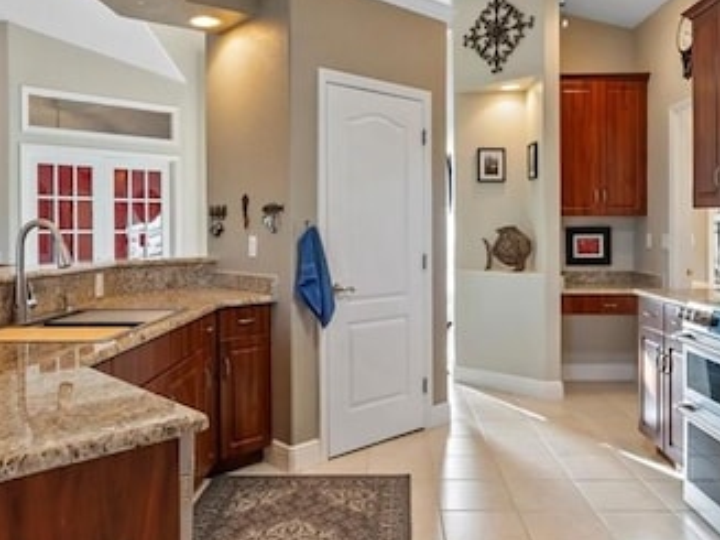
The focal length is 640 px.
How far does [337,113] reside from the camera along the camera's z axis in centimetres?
352

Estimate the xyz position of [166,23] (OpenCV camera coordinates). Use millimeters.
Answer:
(-1138, -1461, 3706)

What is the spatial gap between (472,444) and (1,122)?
17.5 ft

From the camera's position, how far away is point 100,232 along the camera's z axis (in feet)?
22.7

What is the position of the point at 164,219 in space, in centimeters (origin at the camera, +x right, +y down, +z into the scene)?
(-225, -60, 740)

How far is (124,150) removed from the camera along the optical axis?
7.00 metres

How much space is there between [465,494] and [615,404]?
2.03 metres

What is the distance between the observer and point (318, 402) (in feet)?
11.7

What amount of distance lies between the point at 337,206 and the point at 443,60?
133cm

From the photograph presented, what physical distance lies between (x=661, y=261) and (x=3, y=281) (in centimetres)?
449

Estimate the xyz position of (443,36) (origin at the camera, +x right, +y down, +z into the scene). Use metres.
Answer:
(0.55, -1.53, 4.07)

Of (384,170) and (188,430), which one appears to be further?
(384,170)

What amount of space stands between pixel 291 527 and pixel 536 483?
1260mm

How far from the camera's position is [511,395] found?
489cm

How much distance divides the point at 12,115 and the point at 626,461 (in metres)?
6.07

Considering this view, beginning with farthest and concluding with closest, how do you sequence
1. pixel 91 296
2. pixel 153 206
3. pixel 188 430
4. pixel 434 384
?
pixel 153 206 > pixel 434 384 > pixel 91 296 > pixel 188 430

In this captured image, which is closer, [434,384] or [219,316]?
[219,316]

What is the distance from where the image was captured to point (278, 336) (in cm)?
352

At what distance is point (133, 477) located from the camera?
1125 mm

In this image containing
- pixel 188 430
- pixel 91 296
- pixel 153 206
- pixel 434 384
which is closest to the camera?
pixel 188 430

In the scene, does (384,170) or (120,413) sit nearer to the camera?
(120,413)

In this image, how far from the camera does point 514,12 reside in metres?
4.70

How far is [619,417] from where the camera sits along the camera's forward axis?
4.33 metres
